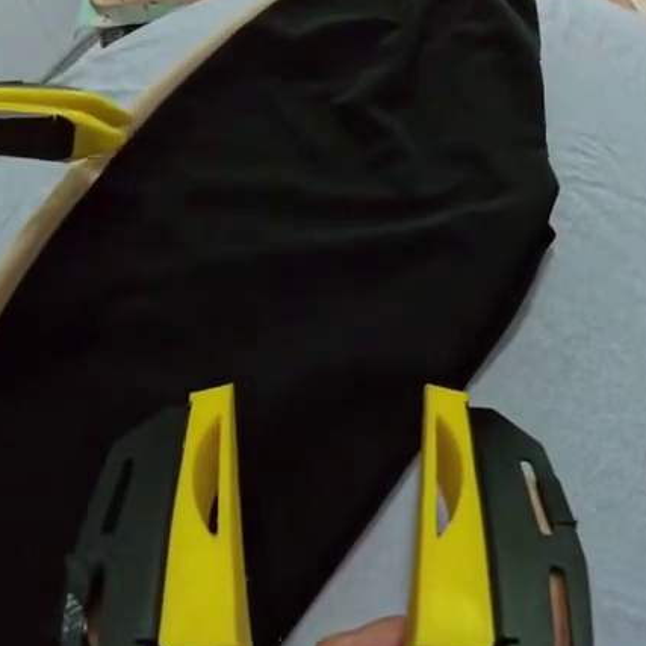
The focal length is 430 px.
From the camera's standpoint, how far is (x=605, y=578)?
0.246m

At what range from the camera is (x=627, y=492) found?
274 mm

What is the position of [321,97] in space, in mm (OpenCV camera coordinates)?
(-3, -255, 459)

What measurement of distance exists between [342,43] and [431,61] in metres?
0.110

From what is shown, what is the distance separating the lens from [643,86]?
0.503m

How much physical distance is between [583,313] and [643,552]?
0.697 feet

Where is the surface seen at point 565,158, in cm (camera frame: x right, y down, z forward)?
(26.5, -19.6, 42.7)

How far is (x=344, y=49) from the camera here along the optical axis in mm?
486

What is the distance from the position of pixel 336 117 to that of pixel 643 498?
1.521ft

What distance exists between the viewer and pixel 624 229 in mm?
383

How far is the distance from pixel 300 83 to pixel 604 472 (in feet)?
1.650

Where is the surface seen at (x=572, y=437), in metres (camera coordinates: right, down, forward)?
(0.201, 0.084, 0.298)

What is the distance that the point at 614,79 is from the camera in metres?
0.507

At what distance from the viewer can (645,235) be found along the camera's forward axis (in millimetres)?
379

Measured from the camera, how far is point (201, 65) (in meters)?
0.472

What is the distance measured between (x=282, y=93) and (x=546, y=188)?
29.5 cm

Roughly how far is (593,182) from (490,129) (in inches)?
5.04

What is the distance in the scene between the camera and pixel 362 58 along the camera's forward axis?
475 mm
